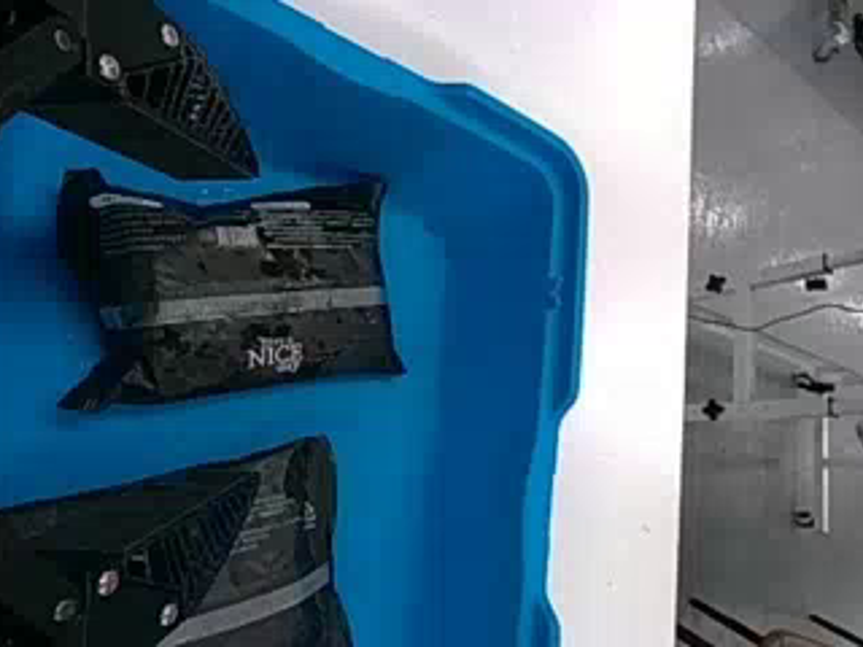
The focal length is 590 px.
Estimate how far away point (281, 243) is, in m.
0.23
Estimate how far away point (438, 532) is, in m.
0.27
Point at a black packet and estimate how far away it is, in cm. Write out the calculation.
Position in the image: (235, 287)
Edges: (87, 291), (384, 291)
Span in pixels = 384 − 87 = 297 px
True span ≈ 10.9 cm
Depth = focal length × true span ÷ span in pixels = 590 × 10.9 ÷ 297 = 21.7 cm
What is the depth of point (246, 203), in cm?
22.3
